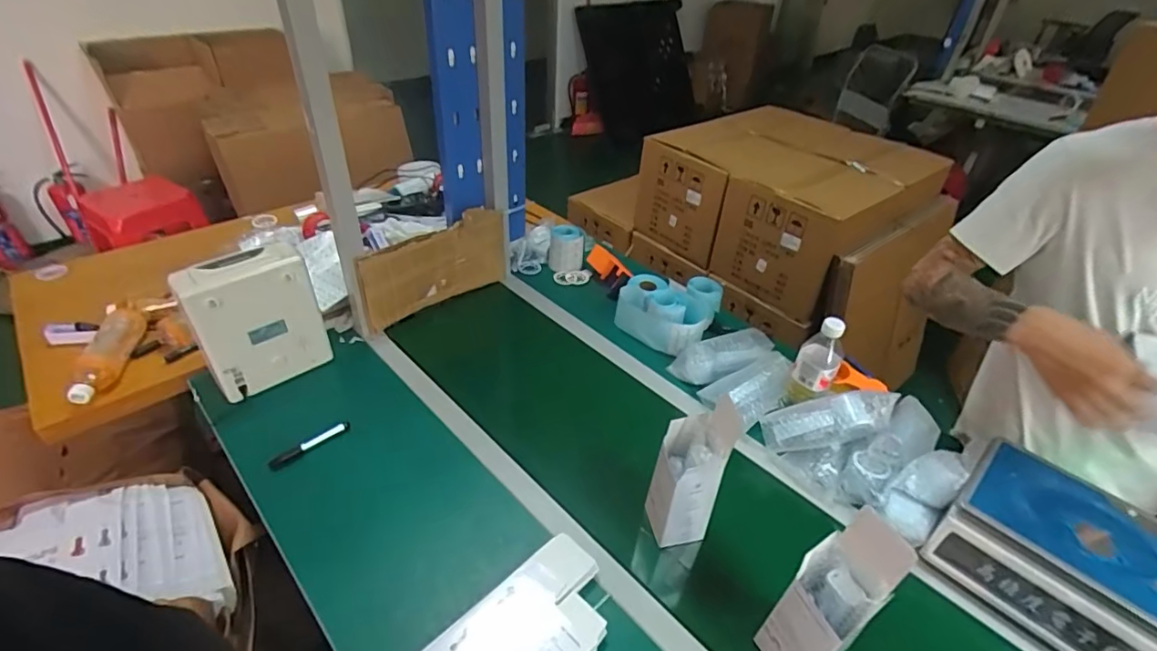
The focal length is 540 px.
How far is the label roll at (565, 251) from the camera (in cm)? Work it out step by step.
Edge pixels: (565, 224), (565, 272)
True span: about 12.5 cm
Apparent span = 272 - 224 = 48 px
Depth = focal length * true span / apparent span = 540 * 12.5 / 48 = 140.6 cm
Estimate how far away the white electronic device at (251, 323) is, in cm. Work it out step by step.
Edge pixels: (226, 254), (283, 383)
True span: about 25.5 cm
Apparent span = sqrt((283 - 226)^2 + (383 - 254)^2) = 141 px
Depth = focal length * true span / apparent span = 540 * 25.5 / 141 = 97.7 cm
